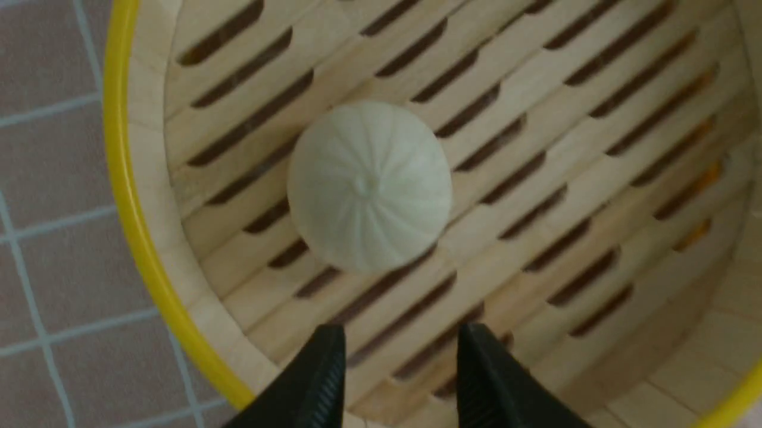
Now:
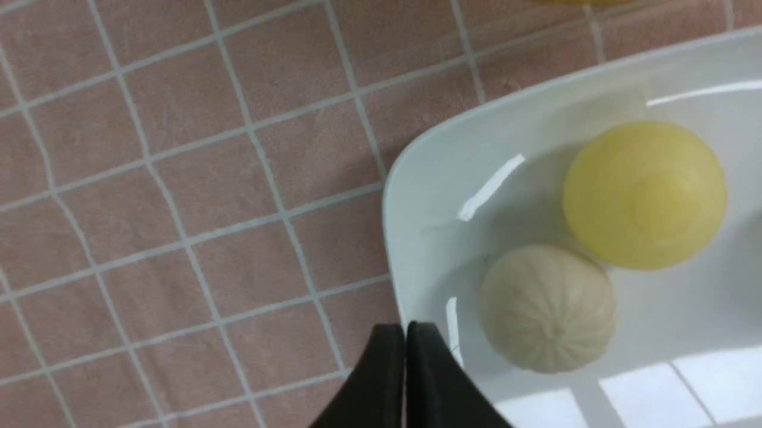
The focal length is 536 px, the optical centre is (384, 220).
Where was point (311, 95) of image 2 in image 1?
out of view
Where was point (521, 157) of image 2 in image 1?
out of view
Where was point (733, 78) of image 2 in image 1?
out of view
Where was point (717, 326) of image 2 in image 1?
out of view
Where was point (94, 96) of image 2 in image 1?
out of view
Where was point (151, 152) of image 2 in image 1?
out of view
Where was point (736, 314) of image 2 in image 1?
out of view
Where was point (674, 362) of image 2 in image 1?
out of view
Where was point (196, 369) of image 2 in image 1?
out of view
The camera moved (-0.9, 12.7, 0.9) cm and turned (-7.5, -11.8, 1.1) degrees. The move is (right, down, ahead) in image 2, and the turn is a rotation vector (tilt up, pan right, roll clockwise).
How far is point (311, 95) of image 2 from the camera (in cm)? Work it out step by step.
In image 1: out of view, so can't triangulate
Depth ≈ 22.8 cm
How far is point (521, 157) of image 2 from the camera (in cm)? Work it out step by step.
In image 1: out of view, so can't triangulate
Depth ≈ 21.9 cm
